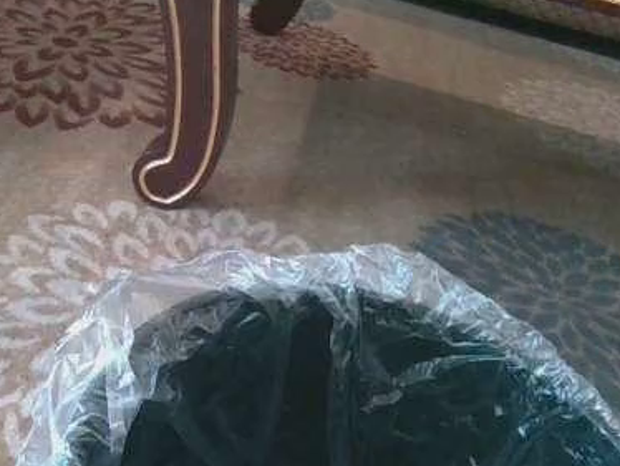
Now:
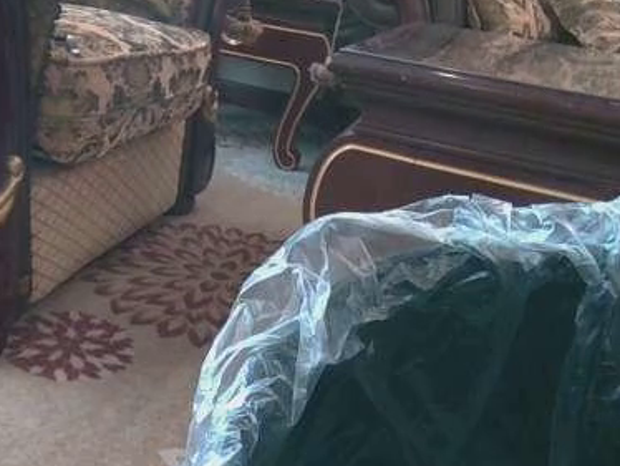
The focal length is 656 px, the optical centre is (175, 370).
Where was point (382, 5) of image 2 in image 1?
out of view
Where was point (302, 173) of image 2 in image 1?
out of view
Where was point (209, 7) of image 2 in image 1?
out of view
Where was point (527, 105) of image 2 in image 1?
out of view
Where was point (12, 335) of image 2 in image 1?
out of view
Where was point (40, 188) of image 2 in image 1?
out of view
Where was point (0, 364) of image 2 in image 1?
out of view
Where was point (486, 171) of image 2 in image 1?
out of view
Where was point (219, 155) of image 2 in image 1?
out of view
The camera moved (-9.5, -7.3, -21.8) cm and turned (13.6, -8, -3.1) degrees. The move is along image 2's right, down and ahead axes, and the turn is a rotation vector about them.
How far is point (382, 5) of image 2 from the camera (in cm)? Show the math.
Match in image 1: out of view, so can't triangulate
Estimated depth ≈ 170.4 cm
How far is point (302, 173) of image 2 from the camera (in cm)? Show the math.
Match in image 1: out of view, so can't triangulate
Estimated depth ≈ 211.4 cm
